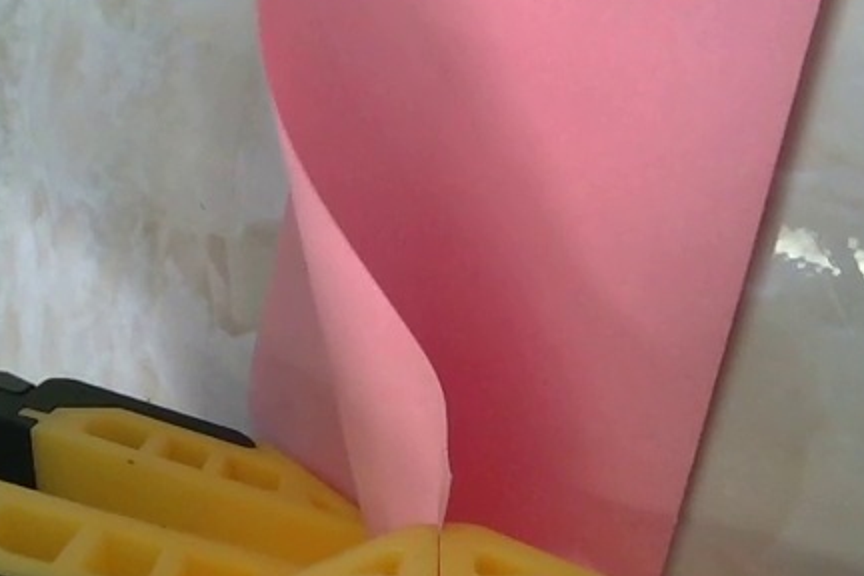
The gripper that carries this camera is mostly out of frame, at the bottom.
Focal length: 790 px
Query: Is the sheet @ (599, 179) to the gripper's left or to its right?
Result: Right.
